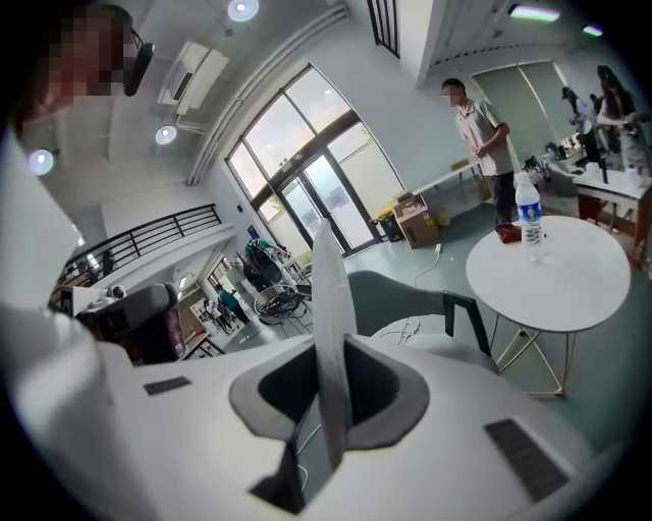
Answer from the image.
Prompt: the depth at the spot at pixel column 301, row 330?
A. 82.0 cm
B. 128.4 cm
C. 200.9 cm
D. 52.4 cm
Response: C

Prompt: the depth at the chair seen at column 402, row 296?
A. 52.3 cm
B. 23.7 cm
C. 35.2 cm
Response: A

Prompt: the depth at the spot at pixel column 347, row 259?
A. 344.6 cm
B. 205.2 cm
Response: A

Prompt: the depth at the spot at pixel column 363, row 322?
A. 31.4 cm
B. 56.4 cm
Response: B

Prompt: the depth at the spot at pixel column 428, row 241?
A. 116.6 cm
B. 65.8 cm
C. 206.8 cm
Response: C

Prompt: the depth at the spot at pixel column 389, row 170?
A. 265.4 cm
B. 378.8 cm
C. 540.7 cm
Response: A

